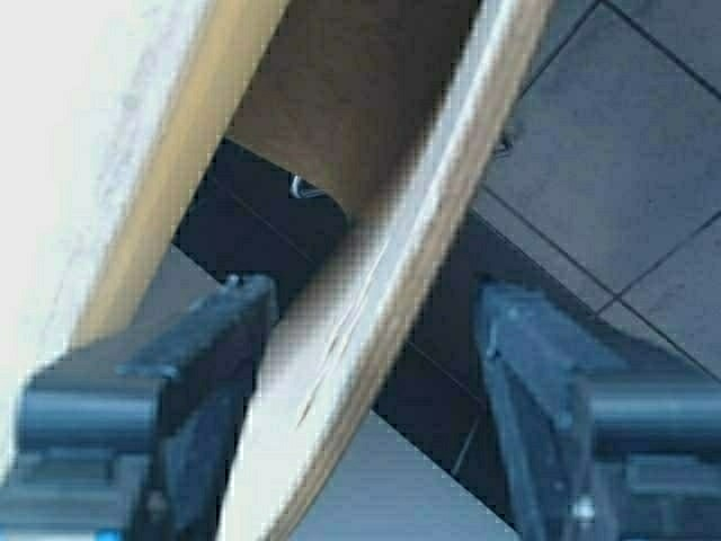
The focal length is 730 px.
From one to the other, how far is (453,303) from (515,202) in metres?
0.200

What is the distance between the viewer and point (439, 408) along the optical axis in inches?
46.08

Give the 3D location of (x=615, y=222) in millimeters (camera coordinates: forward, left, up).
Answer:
(954, -297, 39)

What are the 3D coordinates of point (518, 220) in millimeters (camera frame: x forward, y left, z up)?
(1002, -178, 44)

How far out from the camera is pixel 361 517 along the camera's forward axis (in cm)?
95.2

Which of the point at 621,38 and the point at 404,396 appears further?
the point at 404,396

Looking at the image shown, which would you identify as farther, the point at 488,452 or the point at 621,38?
the point at 488,452

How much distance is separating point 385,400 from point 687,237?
0.513 meters

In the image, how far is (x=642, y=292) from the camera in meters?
0.993

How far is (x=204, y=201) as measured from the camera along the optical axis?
1119mm

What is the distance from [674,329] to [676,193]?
8.23 inches

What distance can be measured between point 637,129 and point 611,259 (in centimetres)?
18.8

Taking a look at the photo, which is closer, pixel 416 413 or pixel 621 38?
pixel 621 38

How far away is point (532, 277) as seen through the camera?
104.4 cm

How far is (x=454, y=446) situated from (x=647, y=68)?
65.3 cm

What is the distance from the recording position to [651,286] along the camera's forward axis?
3.228ft

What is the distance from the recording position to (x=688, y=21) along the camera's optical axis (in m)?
0.807

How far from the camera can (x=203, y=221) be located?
109.3 centimetres

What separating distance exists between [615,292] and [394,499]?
0.417m

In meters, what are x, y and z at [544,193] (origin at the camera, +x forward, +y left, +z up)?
(0.969, -0.207, 0.079)

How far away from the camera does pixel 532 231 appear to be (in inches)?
39.52
